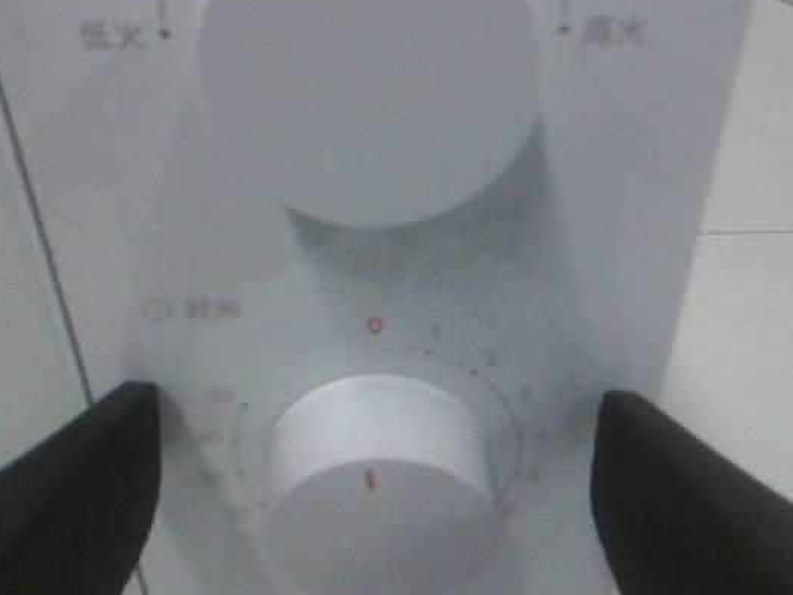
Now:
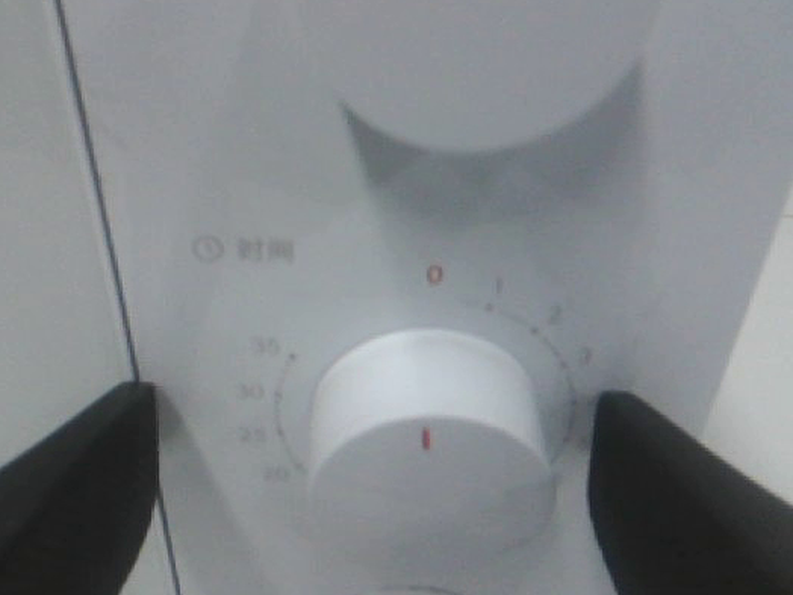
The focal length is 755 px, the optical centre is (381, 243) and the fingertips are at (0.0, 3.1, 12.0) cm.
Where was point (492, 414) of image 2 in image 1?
[434, 454]
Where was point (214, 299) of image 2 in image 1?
[166, 355]
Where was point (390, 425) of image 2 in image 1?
[336, 470]
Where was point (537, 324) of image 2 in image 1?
[476, 367]
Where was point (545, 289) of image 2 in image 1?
[480, 335]
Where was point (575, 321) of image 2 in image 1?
[512, 362]
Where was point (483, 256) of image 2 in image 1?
[418, 308]
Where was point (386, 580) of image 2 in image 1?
out of view
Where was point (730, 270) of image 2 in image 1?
[654, 307]
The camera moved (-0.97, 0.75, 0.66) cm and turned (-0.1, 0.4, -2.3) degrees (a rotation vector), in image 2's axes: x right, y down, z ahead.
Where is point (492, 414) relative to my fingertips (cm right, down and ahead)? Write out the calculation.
Match in image 1: (434, 454)
Lens distortion: small
Without the rotation = (434, 454) rotated by (0.1, -0.4, 2.3) degrees = (420, 454)
Parallax in x = 420 - 492 = -72 px
Pixels from centre = 420 - 381 = 39 px
Depth = (focal length × move right - pixels from centre × move ahead) / parallax = (755 × (-0.97) - 39 × 0.66) / (-72) = (-732.35 - 25.74) / (-72) = -758.09 / (-72) = 10.5 cm
Right of the camera = (x - centre x) × depth / focal length = (492 - 381) × 10.5 / 755 = 1.5 cm
Down from the camera = (y - centre y) × depth / focal length = (414 - 243) × 10.5 / 755 = 2.4 cm
Offset = (right, down, depth) - fingertips = (1.5, 2.4, 10.5) - (0.0, 3.1, 12.0) = (1.5, -0.7, -1.5) cm
Between the fingers? maybe
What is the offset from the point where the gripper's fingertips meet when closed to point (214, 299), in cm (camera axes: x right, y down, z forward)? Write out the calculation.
Match in image 1: (166, 355)
Lens distortion: small
Without the rotation = (166, 355) rotated by (0.1, -0.4, 2.3) degrees = (156, 345)
Parallax in x = 156 - 214 = -58 px
Pixels from centre = 156 - 381 = -225 px
Depth = (focal length × move right - pixels from centre × move ahead) / parallax = (755 × (-0.97) - (-225) × 0.66) / (-58) = (-732.35 - (-148.5)) / (-58) = -583.85 / (-58) = 10.1 cm
Right of the camera = (x - centre x) × depth / focal length = (214 - 381) × 10.1 / 755 = -2.2 cm
Down from the camera = (y - centre y) × depth / focal length = (299 - 243) × 10.1 / 755 = 0.7 cm
Offset = (right, down, depth) - fingertips = (-2.2, 0.7, 10.1) - (0.0, 3.1, 12.0) = (-2.2, -2.4, -1.9) cm
Between the fingers? no
